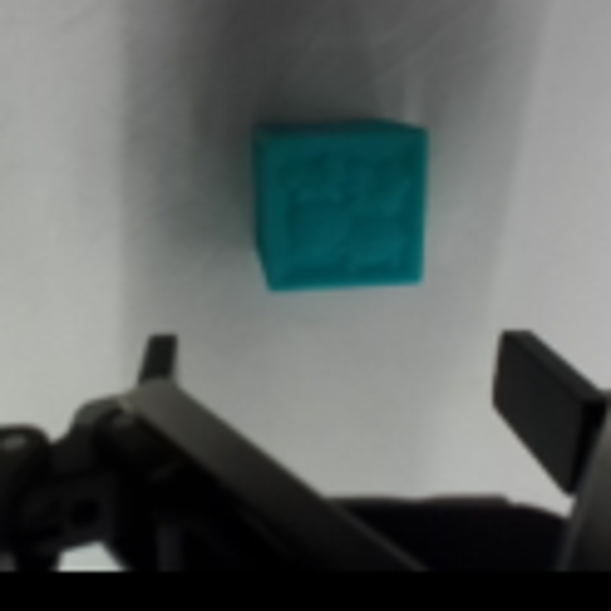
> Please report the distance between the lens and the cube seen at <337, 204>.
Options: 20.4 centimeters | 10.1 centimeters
20.4 centimeters
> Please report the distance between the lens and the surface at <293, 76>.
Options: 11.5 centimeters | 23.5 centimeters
23.5 centimeters
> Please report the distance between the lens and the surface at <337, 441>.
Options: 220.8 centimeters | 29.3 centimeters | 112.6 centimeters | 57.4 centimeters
29.3 centimeters
